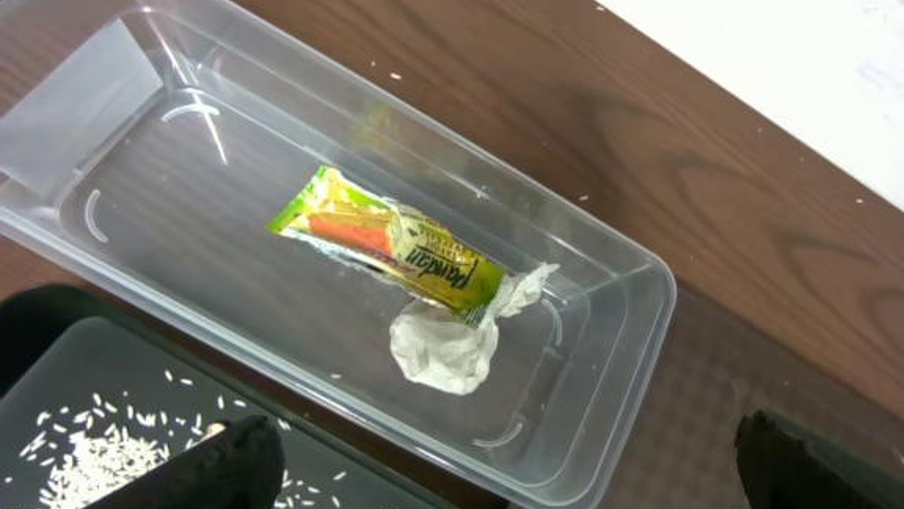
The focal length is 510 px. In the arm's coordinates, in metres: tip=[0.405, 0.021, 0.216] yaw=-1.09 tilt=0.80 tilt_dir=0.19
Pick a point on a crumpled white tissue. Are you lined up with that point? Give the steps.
Crumpled white tissue: pixel (444, 351)
Spot straight below the gripper: (398, 426)
Gap right in the image ≈ 0.021 m
Gap up in the image ≈ 0.041 m
Image right, in the arm's axes = (cos(yaw), sin(yaw)) = (cos(-1.09), sin(-1.09)) = (0.462, -0.887)
Image up, in the arm's axes = (-sin(yaw), cos(yaw)) = (0.887, 0.462)
Move = gap right × image right + gap up × image up = 0.021 × (0.462, -0.887) + 0.041 × (0.887, 0.462) = (0.046, 0.000) m
Goal = tip + move = (0.405, 0.021) + (0.046, 0.000) = (0.451, 0.021) m
Distance to move = √(0.046² + 0.000²) = 0.046 m
Lined up (within 0.02 m)? 0.046 ≥ 0.02, so no
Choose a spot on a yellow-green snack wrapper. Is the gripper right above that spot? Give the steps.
Yellow-green snack wrapper: pixel (393, 245)
Spot straight below the gripper: (398, 426)
Gap right in the image ≈ -0.011 m
Gap up in the image ≈ 0.100 m
Image right, in the arm's axes = (cos(yaw), sin(yaw)) = (cos(-1.09), sin(-1.09)) = (0.462, -0.887)
Image up, in the arm's axes = (-sin(yaw), cos(yaw)) = (0.887, 0.462)
Move = gap right × image right + gap up × image up = -0.011 × (0.462, -0.887) + 0.100 × (0.887, 0.462) = (0.084, 0.056) m
Goal = tip + move = (0.405, 0.021) + (0.084, 0.056) = (0.489, 0.077) m
Distance to move = √(0.084² + 0.056²) = 0.101 m
Lined up (within 0.02 m)? 0.101 ≥ 0.02, so no
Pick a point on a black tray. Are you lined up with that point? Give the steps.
Black tray: pixel (94, 368)
Spot straight below the gripper: (398, 426)
Gap right in the image ≈ -0.157 m
Gap up in the image ≈ 0.027 m
Image right, in the arm's axes = (cos(yaw), sin(yaw)) = (cos(-1.09), sin(-1.09)) = (0.462, -0.887)
Image up, in the arm's axes = (-sin(yaw), cos(yaw)) = (0.887, 0.462)
Move = gap right × image right + gap up × image up = -0.157 × (0.462, -0.887) + 0.027 × (0.887, 0.462) = (-0.049, 0.152) m
Goal = tip + move = (0.405, 0.021) + (-0.049, 0.152) = (0.356, 0.173) m
Distance to move = √((-0.049)² + 0.152²) = 0.160 m
Lined up (within 0.02 m)? 0.160 ≥ 0.02, so no
